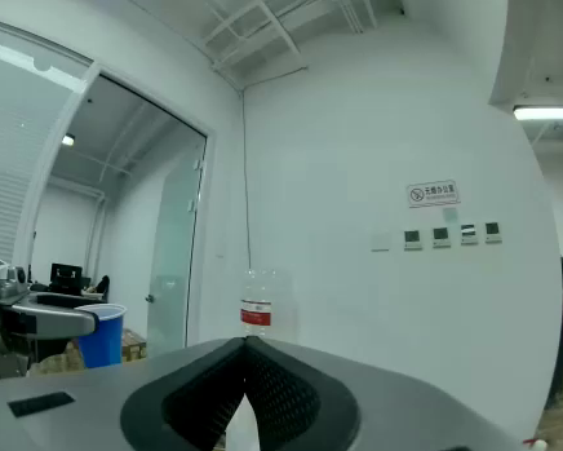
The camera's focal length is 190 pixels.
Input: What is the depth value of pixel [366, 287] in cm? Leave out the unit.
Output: 91.5
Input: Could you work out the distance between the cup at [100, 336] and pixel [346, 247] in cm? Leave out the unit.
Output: 102.5
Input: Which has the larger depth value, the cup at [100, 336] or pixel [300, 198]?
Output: pixel [300, 198]
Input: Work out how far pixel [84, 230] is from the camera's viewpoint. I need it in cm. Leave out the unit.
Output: 269.4
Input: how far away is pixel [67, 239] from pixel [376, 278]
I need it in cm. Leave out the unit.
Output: 469.6
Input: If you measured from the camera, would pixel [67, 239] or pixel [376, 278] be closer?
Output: pixel [376, 278]
